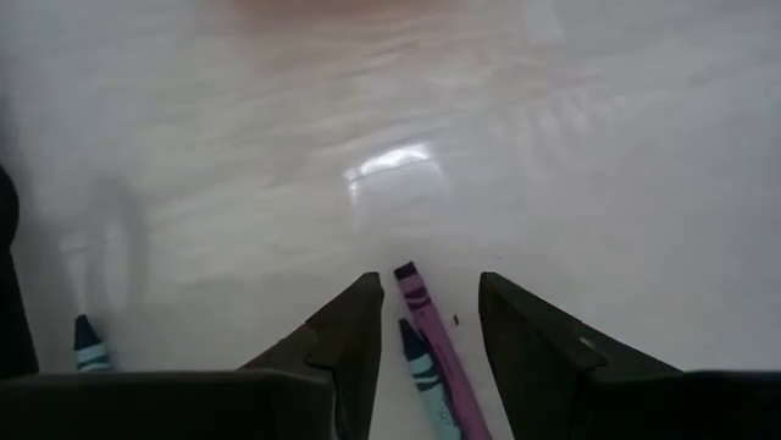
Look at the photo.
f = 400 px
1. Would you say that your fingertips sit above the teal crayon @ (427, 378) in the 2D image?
Yes.
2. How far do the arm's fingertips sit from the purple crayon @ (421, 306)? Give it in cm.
2.5 cm.
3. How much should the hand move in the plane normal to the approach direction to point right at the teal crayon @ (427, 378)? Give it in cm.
Right 0.1 cm, down 3.7 cm.
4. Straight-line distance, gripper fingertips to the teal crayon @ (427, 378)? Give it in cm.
3.8 cm.
